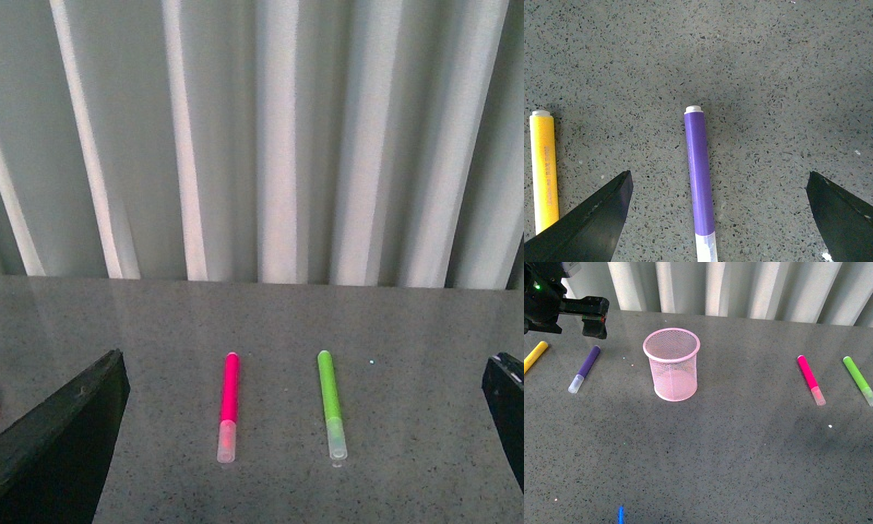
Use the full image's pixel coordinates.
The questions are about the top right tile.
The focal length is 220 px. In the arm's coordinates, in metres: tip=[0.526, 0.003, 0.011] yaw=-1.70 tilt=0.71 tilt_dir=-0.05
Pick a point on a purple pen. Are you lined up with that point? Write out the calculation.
Purple pen: at (699, 177)
Where the gripper would land if lowered straight down: (713, 177)
Offset right in the picture: about -0.011 m
Offset up in the picture: about 0.001 m
Picture right, in the arm's axes = (cos(yaw), sin(yaw)) = (cos(-1.70), sin(-1.70)) = (-0.129, -0.992)
Picture up, in the arm's axes = (-sin(yaw), cos(yaw)) = (0.992, -0.129)
Move = offset right * picture right + offset up * picture up = -0.011 * (-0.129, -0.992) + 0.001 * (0.992, -0.129) = (0.002, 0.011) m
New position = tip + move = (0.526, 0.003) + (0.002, 0.011) = (0.528, 0.014) m
Length of the move = sqrt(0.002^2 + 0.011^2) = 0.011 m
Lined up (within 0.02 m)? 0.011 < 0.02, so yes
